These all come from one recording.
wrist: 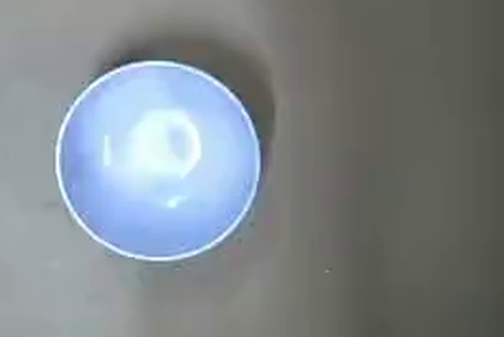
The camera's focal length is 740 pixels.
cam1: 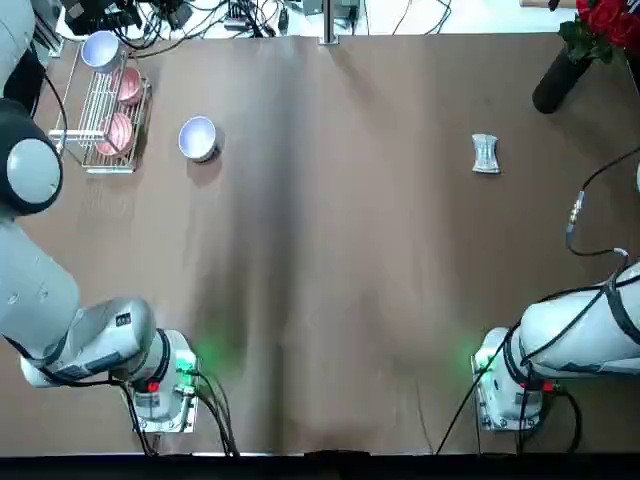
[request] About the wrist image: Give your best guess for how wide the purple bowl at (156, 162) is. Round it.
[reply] 14 cm.
